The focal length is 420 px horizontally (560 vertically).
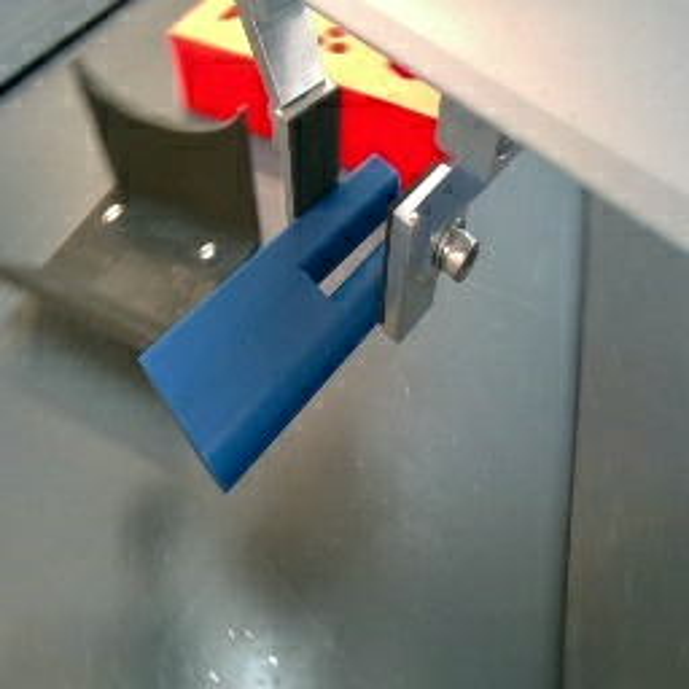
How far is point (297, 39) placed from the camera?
128 mm

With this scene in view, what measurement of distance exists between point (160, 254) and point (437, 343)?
182 mm

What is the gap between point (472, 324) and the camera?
258 mm

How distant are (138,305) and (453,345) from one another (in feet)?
0.62

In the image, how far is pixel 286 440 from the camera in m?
0.22

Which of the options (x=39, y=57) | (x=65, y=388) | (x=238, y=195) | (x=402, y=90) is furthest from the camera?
(x=39, y=57)

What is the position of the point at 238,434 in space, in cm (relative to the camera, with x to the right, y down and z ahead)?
(-2.7, 1.8, 11.4)

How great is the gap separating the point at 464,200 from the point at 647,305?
6.50 inches

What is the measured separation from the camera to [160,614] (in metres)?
0.18

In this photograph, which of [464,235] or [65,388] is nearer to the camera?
[464,235]

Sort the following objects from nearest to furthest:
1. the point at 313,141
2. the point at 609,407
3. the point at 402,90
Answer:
1. the point at 313,141
2. the point at 609,407
3. the point at 402,90

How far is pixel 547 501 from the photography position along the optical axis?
8.10 inches

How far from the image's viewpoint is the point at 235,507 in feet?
0.67

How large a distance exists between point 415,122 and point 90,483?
25.3 centimetres

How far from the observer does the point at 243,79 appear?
12.76 inches

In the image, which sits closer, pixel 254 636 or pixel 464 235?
pixel 464 235

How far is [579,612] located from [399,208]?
0.15 meters

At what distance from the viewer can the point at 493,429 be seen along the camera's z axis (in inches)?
8.84

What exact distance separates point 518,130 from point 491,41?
0.01m

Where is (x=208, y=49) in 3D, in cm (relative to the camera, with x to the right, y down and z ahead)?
(-9.9, -17.1, 32.3)

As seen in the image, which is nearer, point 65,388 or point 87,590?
point 87,590

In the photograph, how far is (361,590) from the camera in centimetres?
18.6

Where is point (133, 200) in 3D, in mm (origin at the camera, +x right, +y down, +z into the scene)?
(-145, -77, 298)
